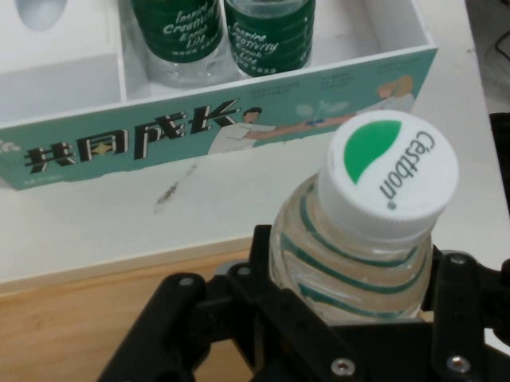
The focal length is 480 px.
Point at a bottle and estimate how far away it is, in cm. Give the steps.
Pixel: (269, 31)
Edges: (229, 38), (311, 38)
Size in pixels = 311 − 229 = 82 px
Actual size ≈ 5.5 cm
Distance = focal length × actual size ÷ size in pixels = 480 × 5.5 ÷ 82 = 32.2 cm
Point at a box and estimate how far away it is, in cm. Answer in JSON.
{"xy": [374, 48], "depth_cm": 39.0}
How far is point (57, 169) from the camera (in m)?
0.34
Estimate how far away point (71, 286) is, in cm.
32.5
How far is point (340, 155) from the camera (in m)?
0.13
